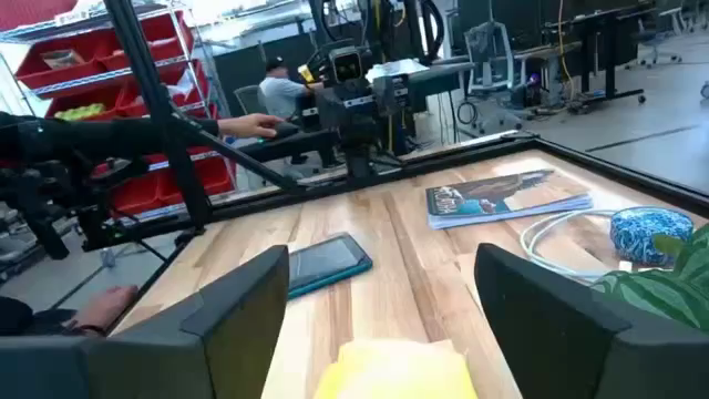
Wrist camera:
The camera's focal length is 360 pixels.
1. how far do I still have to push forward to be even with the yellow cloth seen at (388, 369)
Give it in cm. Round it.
13cm
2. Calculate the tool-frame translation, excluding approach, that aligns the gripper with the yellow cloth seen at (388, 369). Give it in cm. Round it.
2cm to the right, then 18cm down
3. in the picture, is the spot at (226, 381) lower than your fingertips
yes
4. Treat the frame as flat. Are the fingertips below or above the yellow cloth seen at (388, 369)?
above
